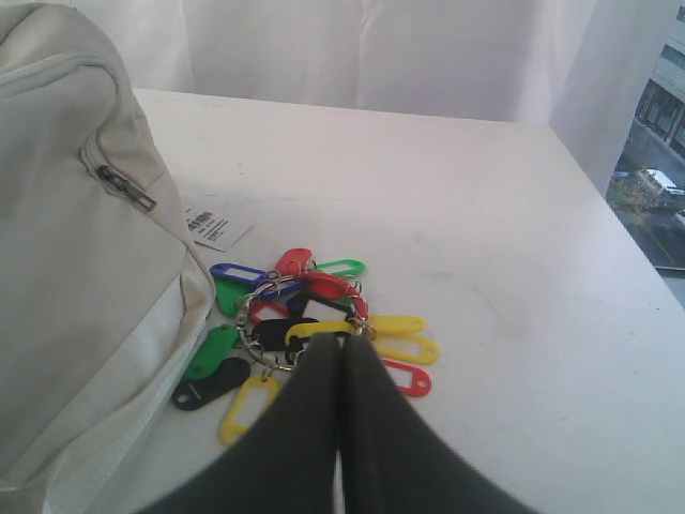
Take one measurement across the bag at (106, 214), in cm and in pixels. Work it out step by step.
Physical span ≈ 23.9 cm
Opposite edges: (106, 38), (106, 483)
Span in pixels = 483 − 38 = 445 px
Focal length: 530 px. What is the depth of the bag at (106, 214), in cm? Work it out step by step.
Distance = focal length × physical span / span in pixels = 530 × 23.9 / 445 = 28.5 cm
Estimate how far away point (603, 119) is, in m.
0.747
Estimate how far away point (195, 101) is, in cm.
71.2
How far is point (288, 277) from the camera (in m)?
0.392
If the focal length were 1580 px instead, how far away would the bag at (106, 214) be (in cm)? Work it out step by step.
Distance = focal length × physical span / span in pixels = 1580 × 23.9 / 445 = 84.9 cm
